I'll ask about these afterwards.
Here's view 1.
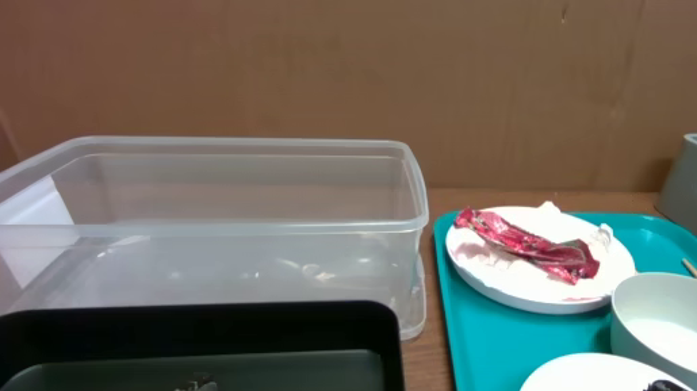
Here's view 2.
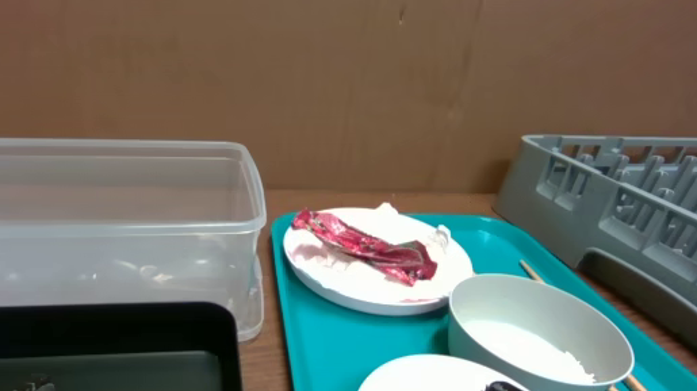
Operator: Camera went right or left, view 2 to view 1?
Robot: Left.
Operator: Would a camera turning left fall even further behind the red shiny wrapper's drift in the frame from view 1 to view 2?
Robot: No.
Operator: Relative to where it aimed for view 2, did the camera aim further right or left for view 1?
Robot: Left.
